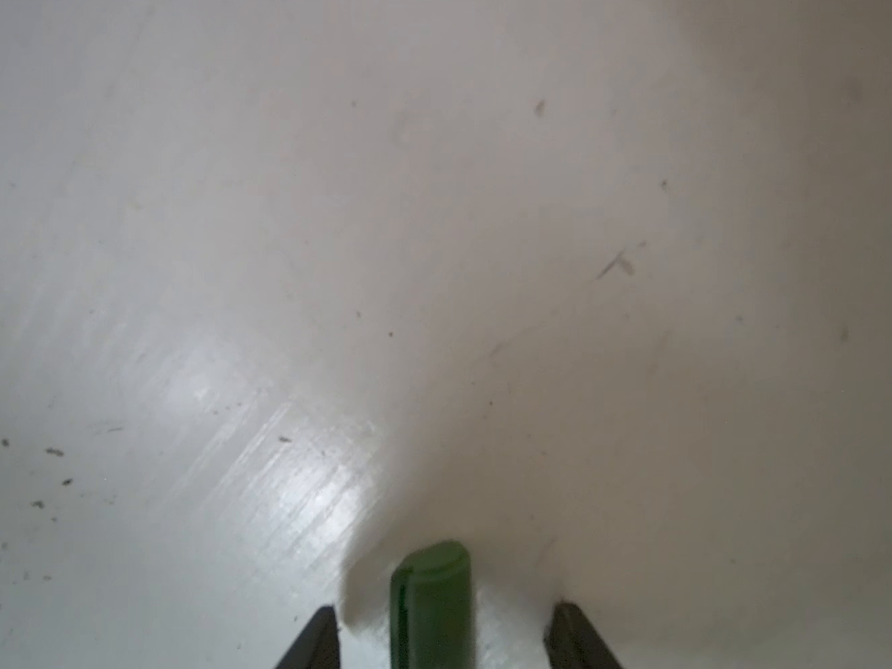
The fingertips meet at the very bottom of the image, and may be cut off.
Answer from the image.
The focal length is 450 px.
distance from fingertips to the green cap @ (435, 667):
0.6 centimetres
